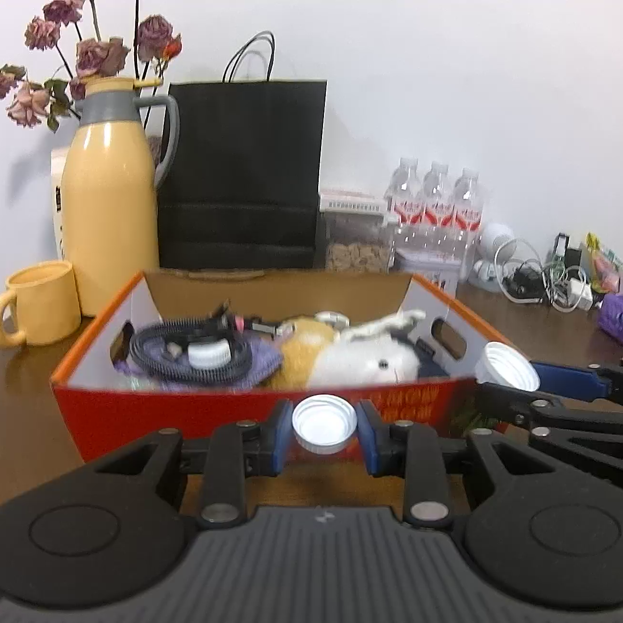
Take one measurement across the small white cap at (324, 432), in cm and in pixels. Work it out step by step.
True span ~ 2.4 cm
Opposite edges: (324, 394), (324, 455)
Span in pixels = 455 - 394 = 61 px
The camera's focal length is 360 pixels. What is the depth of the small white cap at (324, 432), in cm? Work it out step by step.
Depth = focal length * true span / span in pixels = 360 * 2.4 / 61 = 14.2 cm
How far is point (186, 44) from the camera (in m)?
0.474
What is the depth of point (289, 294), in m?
0.409
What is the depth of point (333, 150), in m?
0.594
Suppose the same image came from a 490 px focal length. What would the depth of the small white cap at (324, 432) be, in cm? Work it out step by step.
Depth = focal length * true span / span in pixels = 490 * 2.4 / 61 = 19.3 cm
